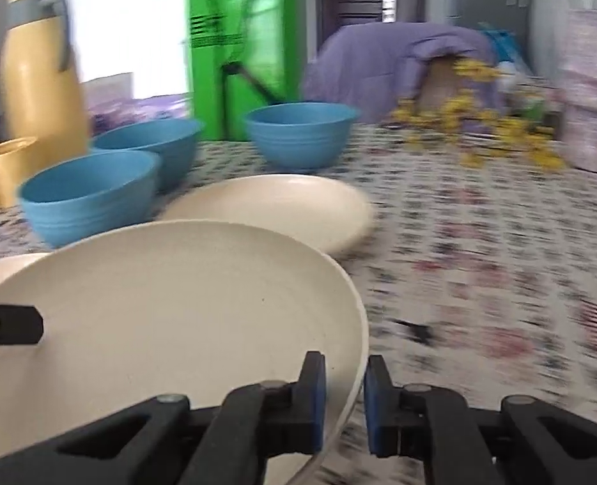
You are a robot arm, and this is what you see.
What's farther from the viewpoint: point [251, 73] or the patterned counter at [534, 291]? point [251, 73]
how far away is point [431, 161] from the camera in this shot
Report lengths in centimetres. 64.1 centimetres
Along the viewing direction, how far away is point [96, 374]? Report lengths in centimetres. 19.4 centimetres
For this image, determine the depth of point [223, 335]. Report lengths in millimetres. 200 millimetres
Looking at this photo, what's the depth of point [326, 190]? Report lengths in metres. 0.489 metres
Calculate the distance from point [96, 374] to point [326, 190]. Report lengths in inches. 13.3 inches
